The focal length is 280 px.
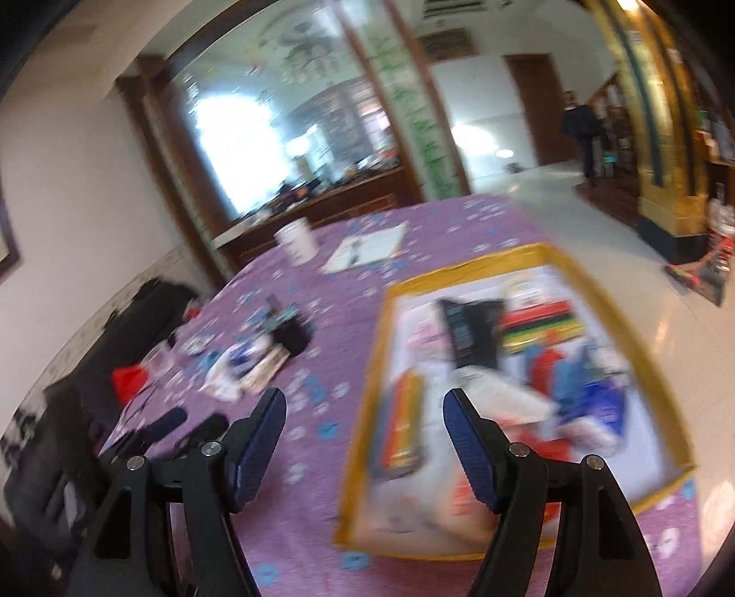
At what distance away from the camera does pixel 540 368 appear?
0.183 metres

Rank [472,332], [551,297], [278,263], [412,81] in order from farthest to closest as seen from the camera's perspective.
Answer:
[412,81] → [278,263] → [551,297] → [472,332]

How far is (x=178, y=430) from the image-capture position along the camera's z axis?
35.4 cm

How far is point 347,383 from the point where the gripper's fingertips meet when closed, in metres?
0.195

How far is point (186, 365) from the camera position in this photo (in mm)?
536

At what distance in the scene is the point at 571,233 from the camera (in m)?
1.715

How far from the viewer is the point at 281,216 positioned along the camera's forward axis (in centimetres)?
141.7

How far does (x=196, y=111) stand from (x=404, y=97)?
1345 mm

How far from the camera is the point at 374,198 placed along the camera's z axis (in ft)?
4.321

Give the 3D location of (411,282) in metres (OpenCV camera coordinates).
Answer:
(0.066, -0.047, 0.375)

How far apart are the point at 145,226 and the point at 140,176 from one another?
0.422 m

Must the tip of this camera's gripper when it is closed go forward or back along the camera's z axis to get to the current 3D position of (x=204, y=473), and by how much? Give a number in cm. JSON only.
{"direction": "back", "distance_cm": 6.8}

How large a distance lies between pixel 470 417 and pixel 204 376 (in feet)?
1.672

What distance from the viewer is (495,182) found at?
11.331ft

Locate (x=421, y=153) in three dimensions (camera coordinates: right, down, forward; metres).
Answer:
(0.311, -0.859, 1.278)

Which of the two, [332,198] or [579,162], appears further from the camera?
[579,162]

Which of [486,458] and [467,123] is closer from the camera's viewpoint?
[486,458]

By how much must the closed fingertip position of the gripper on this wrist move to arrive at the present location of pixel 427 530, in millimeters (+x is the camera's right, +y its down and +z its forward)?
(44, 110, 21)

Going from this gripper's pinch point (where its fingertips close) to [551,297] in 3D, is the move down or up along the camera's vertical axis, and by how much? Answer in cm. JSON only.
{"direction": "up", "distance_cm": 5.8}

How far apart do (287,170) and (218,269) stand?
2.918ft

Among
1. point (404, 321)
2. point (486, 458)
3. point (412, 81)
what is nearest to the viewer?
point (486, 458)

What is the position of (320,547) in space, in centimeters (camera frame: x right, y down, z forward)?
(-3.2, 17.7, 16.2)

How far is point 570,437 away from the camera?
13.3 cm

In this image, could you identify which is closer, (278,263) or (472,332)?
(472,332)

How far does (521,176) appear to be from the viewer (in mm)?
3329

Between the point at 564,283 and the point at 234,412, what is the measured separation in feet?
1.515

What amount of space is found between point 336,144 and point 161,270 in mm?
1450
